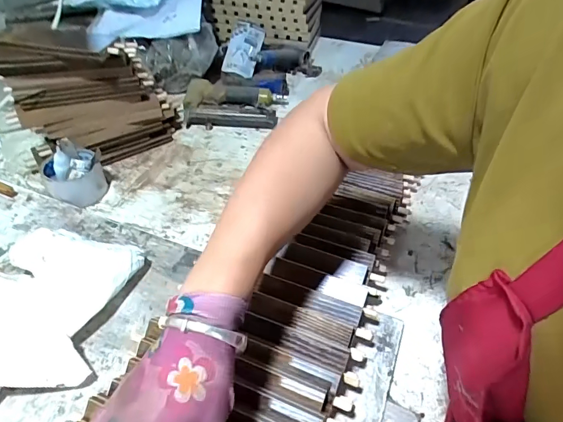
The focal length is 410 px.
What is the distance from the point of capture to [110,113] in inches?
27.44

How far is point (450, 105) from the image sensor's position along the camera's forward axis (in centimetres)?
25.3

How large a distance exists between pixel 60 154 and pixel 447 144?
0.569 meters

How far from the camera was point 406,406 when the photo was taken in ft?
1.381

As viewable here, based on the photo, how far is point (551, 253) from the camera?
0.201 metres

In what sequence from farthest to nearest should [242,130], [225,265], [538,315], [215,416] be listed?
1. [242,130]
2. [225,265]
3. [215,416]
4. [538,315]

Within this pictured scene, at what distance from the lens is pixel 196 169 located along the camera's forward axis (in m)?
0.731

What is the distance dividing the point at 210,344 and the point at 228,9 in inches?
40.45

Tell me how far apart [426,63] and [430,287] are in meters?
0.344

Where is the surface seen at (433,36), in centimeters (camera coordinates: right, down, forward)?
(10.0, -11.4, 26.8)

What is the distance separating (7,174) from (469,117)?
0.740 metres

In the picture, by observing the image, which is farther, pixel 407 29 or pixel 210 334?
pixel 407 29

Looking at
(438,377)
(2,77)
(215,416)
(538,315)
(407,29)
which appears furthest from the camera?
(407,29)

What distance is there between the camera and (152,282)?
516 mm

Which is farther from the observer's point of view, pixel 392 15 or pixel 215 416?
pixel 392 15

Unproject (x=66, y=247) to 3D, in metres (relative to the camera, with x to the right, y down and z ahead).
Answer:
(-0.263, 0.044, 0.502)

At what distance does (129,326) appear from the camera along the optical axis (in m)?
0.469

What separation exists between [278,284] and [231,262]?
0.162 m

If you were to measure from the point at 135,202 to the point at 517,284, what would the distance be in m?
0.566

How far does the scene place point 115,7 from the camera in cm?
91.5

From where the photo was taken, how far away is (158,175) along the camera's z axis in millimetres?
712

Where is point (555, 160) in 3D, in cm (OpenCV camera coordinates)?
(13.3, -2.5, 19.9)

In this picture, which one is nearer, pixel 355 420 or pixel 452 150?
pixel 452 150
